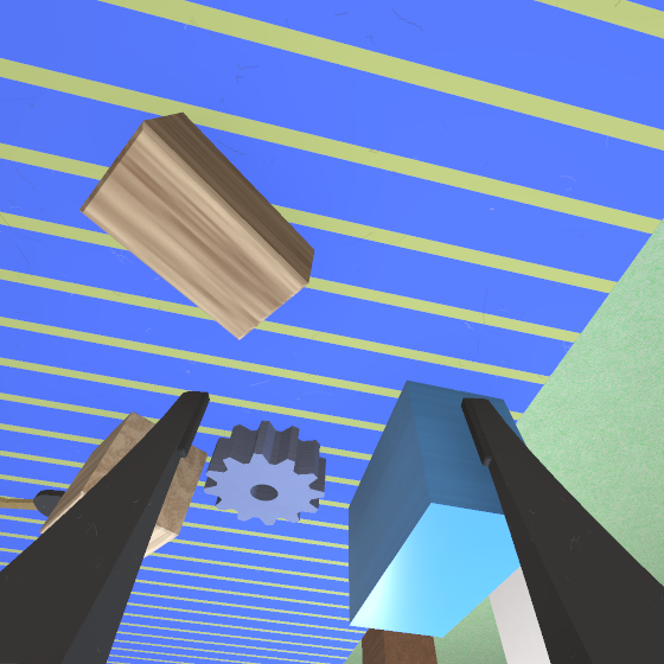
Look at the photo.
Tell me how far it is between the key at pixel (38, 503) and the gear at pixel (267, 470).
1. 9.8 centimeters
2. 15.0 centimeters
2
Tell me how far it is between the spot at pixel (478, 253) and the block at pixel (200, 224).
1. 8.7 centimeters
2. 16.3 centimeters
1
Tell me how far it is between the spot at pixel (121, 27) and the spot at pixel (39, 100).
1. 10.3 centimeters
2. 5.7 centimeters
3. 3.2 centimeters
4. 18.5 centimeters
3
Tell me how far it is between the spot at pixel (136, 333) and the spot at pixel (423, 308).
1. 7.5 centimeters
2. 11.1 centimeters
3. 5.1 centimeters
2
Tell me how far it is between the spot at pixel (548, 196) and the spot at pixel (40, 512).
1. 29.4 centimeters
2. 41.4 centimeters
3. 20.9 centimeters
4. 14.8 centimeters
1
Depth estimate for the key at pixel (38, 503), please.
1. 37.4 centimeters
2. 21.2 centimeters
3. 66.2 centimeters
2
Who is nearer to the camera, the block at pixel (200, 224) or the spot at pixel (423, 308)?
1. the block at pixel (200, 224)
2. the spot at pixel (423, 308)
1
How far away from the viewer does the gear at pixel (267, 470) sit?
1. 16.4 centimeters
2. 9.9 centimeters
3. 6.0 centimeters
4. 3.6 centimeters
1
